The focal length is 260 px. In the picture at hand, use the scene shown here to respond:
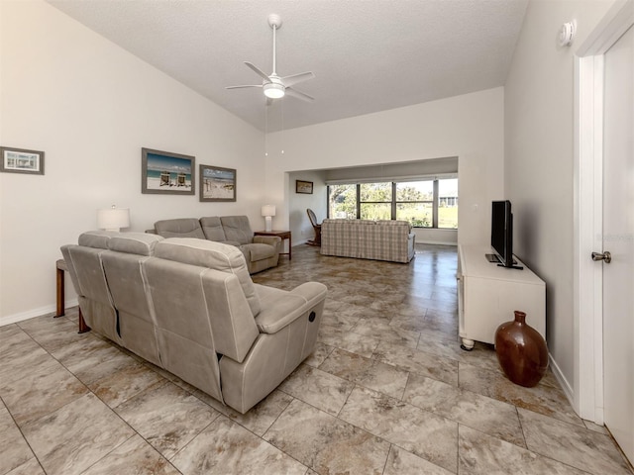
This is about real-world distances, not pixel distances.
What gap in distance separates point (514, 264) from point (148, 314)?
287 centimetres

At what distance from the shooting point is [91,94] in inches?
129

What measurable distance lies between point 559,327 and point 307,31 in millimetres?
3779

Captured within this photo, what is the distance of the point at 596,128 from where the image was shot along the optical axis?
1.34 meters

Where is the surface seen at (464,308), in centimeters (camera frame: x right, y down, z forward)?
(116, 56, 205)

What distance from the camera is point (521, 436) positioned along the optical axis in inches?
49.3

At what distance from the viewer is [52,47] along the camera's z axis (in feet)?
9.56

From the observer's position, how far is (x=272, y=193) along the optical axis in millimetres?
6457

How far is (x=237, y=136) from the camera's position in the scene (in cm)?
556

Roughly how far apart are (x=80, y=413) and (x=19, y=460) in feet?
0.91

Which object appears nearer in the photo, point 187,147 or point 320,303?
point 320,303

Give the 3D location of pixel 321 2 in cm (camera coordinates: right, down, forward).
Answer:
(5, -246, 272)

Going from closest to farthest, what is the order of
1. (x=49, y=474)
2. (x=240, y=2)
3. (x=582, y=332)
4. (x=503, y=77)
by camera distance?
(x=49, y=474) < (x=582, y=332) < (x=240, y=2) < (x=503, y=77)

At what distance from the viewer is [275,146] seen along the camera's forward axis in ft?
20.8

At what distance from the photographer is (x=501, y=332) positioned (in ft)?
5.46

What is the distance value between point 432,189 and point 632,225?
7.24 meters

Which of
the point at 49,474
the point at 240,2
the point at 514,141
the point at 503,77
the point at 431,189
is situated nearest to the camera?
the point at 49,474

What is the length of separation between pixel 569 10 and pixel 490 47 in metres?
2.08

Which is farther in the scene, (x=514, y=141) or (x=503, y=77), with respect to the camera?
(x=503, y=77)

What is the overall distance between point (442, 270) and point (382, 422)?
3.79 meters

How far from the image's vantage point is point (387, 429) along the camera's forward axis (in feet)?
4.28

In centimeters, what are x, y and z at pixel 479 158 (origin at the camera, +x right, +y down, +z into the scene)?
(274, -132, 436)

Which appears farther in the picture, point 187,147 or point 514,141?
point 187,147
